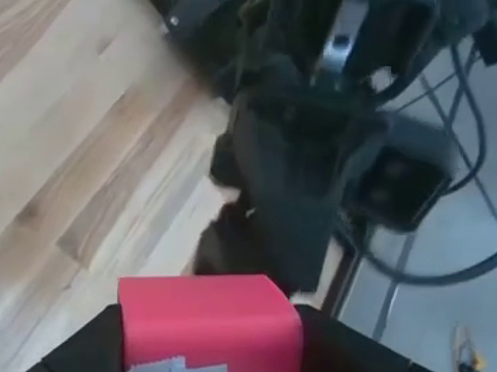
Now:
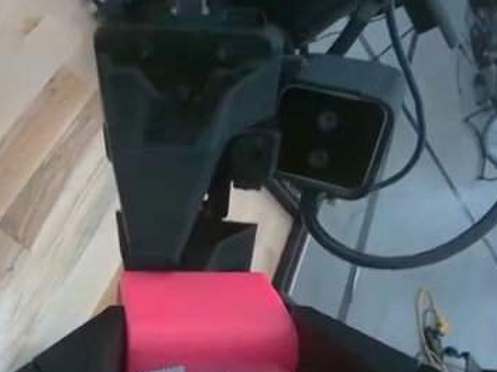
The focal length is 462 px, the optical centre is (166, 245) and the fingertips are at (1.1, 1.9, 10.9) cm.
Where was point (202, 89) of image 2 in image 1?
[322, 145]
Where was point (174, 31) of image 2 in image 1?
[316, 104]
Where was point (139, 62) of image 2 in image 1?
[280, 123]
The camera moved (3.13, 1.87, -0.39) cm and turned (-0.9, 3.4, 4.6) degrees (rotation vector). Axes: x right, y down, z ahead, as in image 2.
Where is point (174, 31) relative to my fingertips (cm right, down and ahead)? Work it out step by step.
In image 1: (316, 104)
Lens distortion: small
Corrected for the turn = (316, 104) rotated by (0.9, -3.4, -4.6) degrees = (275, 88)
Shift in x = 275 - 174 = 101 px
Pixels from centre = 275 - 166 = 109 px
Depth = (focal length * move right - pixels from centre * move ahead) / shift = (462 * 3.13 - 109 * (-0.39)) / 101 = (1446.06 - (-42.51)) / 101 = 1488.57 / 101 = 14.7 cm
Right of the camera = (x - centre x) * depth / focal length = (174 - 166) * 14.7 / 462 = 0.3 cm
Down from the camera = (y - centre y) * depth / focal length = (31 - 245) * 14.7 / 462 = -6.8 cm
Offset = (right, down, depth) - fingertips = (0.3, -6.8, 14.7) - (1.1, 1.9, 10.9) = (-0.8, -8.7, 3.8) cm
Between the fingers? no
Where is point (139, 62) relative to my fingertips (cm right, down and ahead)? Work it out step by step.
In image 1: (280, 123)
Lens distortion: small
Corrected for the turn = (280, 123) rotated by (0.9, -3.4, -4.6) degrees = (241, 109)
Shift in x = 241 - 139 = 102 px
Pixels from centre = 241 - 166 = 75 px
Depth = (focal length * move right - pixels from centre * move ahead) / shift = (462 * 3.13 - 75 * (-0.39)) / 102 = (1446.06 - (-29.25)) / 102 = 1475.31 / 102 = 14.5 cm
Right of the camera = (x - centre x) * depth / focal length = (139 - 166) * 14.5 / 462 = -0.8 cm
Down from the camera = (y - centre y) * depth / focal length = (62 - 245) * 14.5 / 462 = -5.7 cm
Offset = (right, down, depth) - fingertips = (-0.8, -5.7, 14.5) - (1.1, 1.9, 10.9) = (-1.9, -7.6, 3.6) cm
Between the fingers? no
